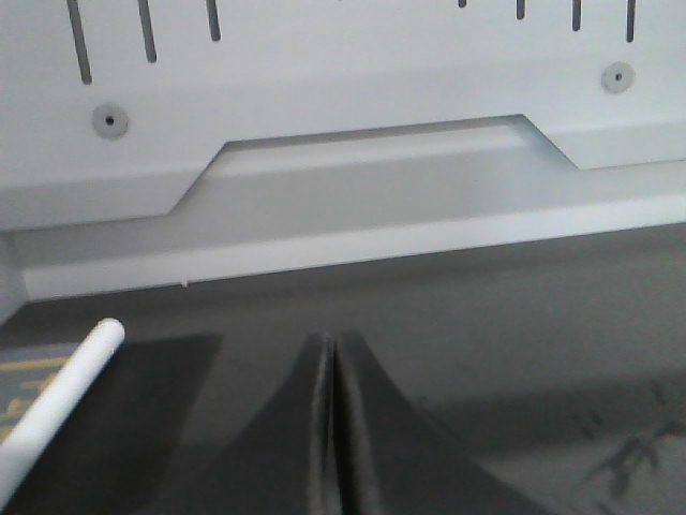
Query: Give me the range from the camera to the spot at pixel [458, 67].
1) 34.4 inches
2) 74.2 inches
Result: 1) 34.4 inches
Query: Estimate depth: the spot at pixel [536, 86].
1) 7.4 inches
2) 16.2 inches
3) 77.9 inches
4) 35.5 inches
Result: 4) 35.5 inches
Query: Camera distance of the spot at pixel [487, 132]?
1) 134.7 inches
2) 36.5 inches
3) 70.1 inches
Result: 2) 36.5 inches
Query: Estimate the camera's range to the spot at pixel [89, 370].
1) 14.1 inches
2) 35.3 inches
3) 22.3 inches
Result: 3) 22.3 inches
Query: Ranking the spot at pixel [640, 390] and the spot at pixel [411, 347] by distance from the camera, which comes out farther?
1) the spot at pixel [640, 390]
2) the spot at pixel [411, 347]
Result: 2) the spot at pixel [411, 347]
